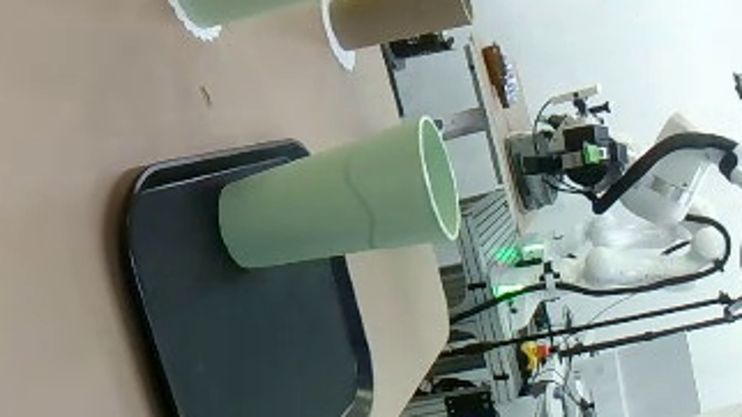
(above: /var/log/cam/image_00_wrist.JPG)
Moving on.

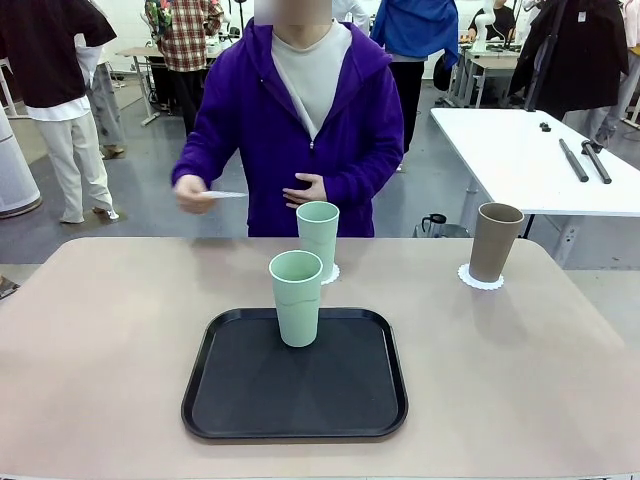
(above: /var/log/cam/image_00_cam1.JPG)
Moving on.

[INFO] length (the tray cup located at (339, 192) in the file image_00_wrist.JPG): 17.0 centimeters
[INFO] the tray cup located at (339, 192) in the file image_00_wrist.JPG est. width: 7.0 centimeters
